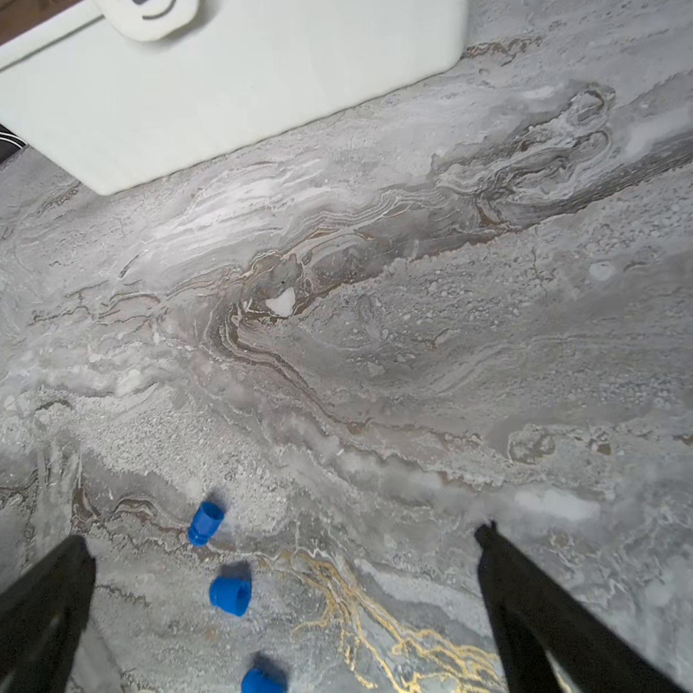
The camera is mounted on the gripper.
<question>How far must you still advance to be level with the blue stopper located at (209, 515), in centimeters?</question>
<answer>Still 9.9 cm.</answer>
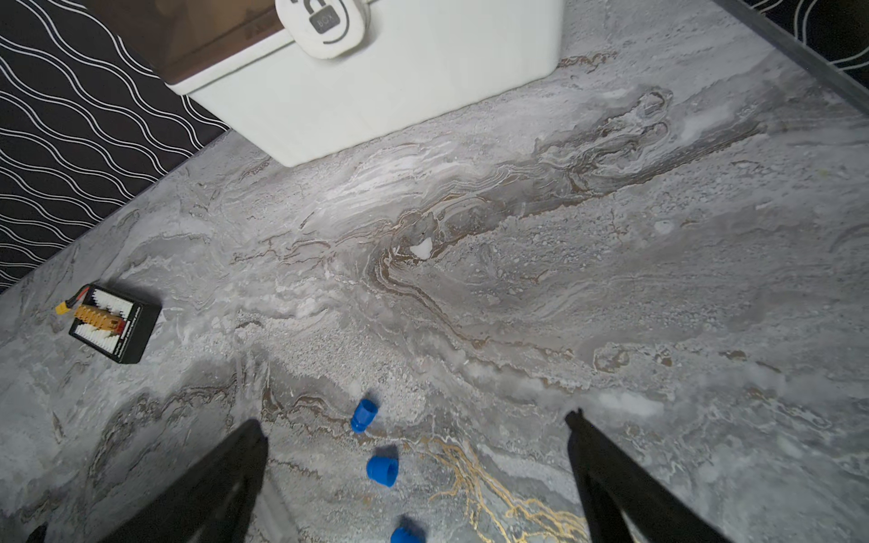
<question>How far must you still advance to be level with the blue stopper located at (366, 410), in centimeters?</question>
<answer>Still 10.3 cm.</answer>
